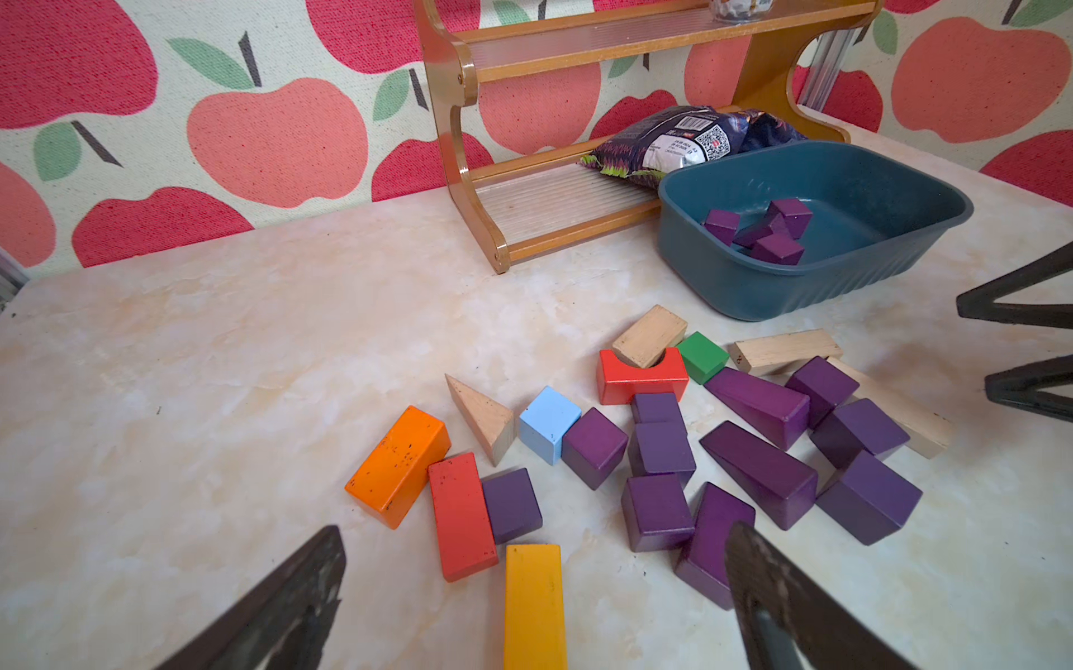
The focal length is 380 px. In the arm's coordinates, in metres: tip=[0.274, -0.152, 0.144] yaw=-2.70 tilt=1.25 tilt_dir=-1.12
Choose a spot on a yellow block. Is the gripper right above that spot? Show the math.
Yellow block: at (534, 645)
Where the gripper would land: (538, 626)
Gap right in the image ~ -0.002 m
Gap up in the image ~ -0.007 m
Image right, in the arm's axes = (cos(yaw), sin(yaw)) = (cos(-2.70), sin(-2.70)) = (-0.904, -0.427)
Image up, in the arm's axes = (-sin(yaw), cos(yaw)) = (0.427, -0.904)
Move = gap right * image right + gap up * image up = -0.002 * (-0.904, -0.427) + (-0.007) * (0.427, -0.904) = (-0.001, 0.007) m
Target = tip + move = (0.274, -0.152) + (-0.001, 0.007) = (0.273, -0.145) m
Distance to move = sqrt((-0.001)**2 + 0.007**2) = 0.007 m
Lined up (within 0.02 m)? 0.007 < 0.02, so yes
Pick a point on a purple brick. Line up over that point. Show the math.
Purple brick: at (777, 480)
Where the gripper would land: (538, 626)
Gap right in the image ~ 0.139 m
Gap up in the image ~ 0.063 m
Image right, in the arm's axes = (cos(yaw), sin(yaw)) = (cos(-2.70), sin(-2.70)) = (-0.904, -0.427)
Image up, in the arm's axes = (-sin(yaw), cos(yaw)) = (0.427, -0.904)
Move = gap right * image right + gap up * image up = 0.139 * (-0.904, -0.427) + 0.063 * (0.427, -0.904) = (-0.099, -0.116) m
Target = tip + move = (0.274, -0.152) + (-0.099, -0.116) = (0.175, -0.268) m
Distance to move = sqrt((-0.099)**2 + (-0.116)**2) = 0.153 m
Lined up before the move (within 0.02 m)? 0.153 >= 0.02, so no
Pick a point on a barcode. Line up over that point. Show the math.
Barcode: at (691, 124)
Where the gripper would land: (538, 626)
Gap right in the image ~ 0.177 m
Gap up in the image ~ 0.411 m
Image right, in the arm's axes = (cos(yaw), sin(yaw)) = (cos(-2.70), sin(-2.70)) = (-0.904, -0.427)
Image up, in the arm's axes = (-sin(yaw), cos(yaw)) = (0.427, -0.904)
Move = gap right * image right + gap up * image up = 0.177 * (-0.904, -0.427) + 0.411 * (0.427, -0.904) = (0.015, -0.447) m
Target = tip + move = (0.274, -0.152) + (0.015, -0.447) = (0.289, -0.599) m
Distance to move = sqrt(0.015**2 + (-0.447)**2) = 0.447 m
Lined up before the move (within 0.02 m)? 0.447 >= 0.02, so no
